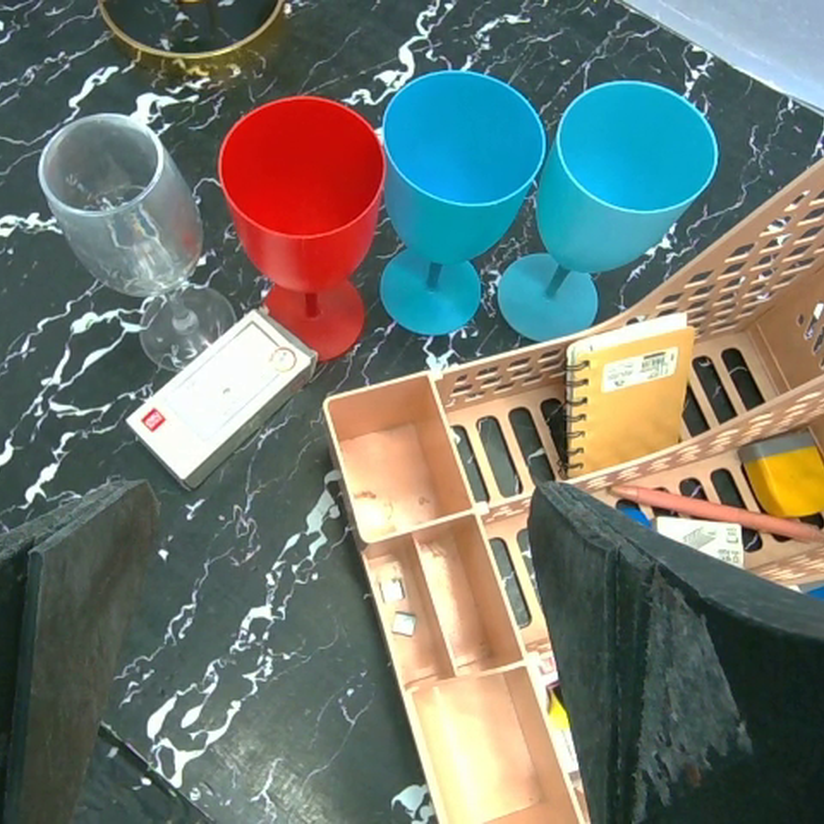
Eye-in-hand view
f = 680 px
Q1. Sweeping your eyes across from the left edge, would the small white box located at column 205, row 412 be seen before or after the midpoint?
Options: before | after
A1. before

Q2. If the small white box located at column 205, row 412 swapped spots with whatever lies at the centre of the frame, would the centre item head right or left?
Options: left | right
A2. left

